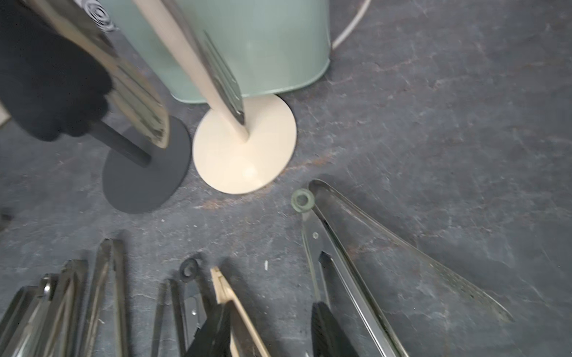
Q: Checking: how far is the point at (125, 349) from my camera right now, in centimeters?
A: The point at (125, 349) is at a depth of 24.8 cm.
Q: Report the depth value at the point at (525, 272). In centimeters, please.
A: In camera coordinates, the point at (525, 272) has a depth of 21.8 cm.
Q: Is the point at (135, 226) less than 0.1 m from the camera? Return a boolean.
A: False
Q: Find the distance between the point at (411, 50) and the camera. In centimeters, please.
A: Seen from the camera, the point at (411, 50) lies at a depth of 31.3 cm.
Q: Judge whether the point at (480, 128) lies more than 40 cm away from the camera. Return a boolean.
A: False
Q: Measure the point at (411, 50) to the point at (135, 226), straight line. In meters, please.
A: As the crow flies, the point at (411, 50) to the point at (135, 226) is 0.404 m.
